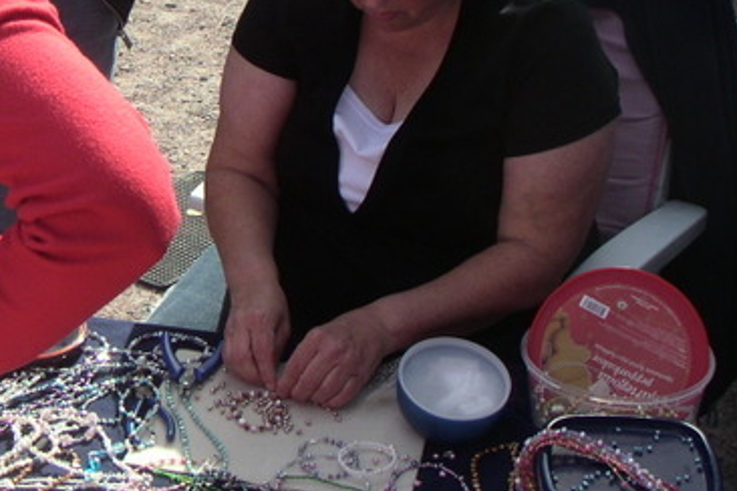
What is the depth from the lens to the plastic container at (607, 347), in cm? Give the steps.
Edges: (522, 355), (714, 356)
Real size parallel to the image plane ≈ 19.4 cm
Apparent size = √((714 - 522)² + (356 - 355)²) = 192 px
Focal length ≈ 1550 px
Distance from the camera = focal length × real size / apparent size = 1550 × 19.4 / 192 = 156.6 cm
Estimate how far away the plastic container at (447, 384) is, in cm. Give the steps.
Edges: (396, 390), (512, 390)
Real size parallel to the image plane ≈ 11.8 cm
Apparent size = 512 - 396 = 116 px
Distance from the camera = focal length × real size / apparent size = 1550 × 11.8 / 116 = 157.7 cm
